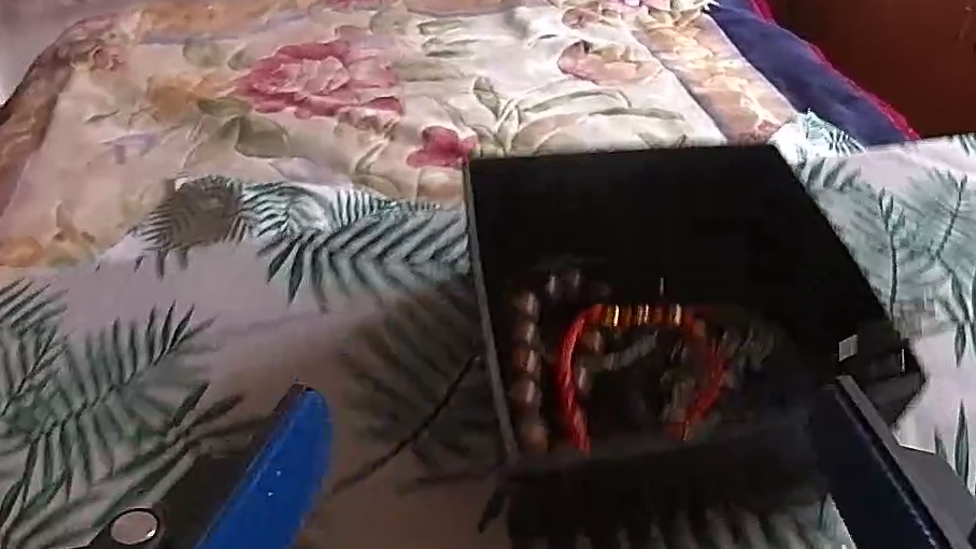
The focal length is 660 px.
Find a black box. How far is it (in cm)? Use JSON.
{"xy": [720, 222], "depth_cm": 27.7}
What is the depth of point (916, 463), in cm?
8.2
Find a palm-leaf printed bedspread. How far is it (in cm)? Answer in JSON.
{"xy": [211, 208], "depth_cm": 66.2}
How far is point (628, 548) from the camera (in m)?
0.19
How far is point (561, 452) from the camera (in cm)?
15.5
